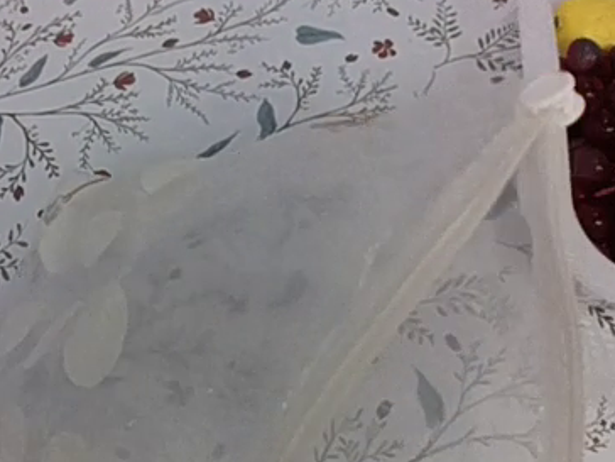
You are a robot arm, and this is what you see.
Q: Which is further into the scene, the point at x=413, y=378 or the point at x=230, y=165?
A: the point at x=230, y=165
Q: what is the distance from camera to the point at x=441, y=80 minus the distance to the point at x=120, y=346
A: roughly 0.06m
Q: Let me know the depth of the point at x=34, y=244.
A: roughly 0.31m
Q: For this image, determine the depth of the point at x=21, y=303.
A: roughly 0.30m
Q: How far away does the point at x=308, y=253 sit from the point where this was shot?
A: roughly 0.31m
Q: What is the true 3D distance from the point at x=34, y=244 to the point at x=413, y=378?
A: roughly 0.23m
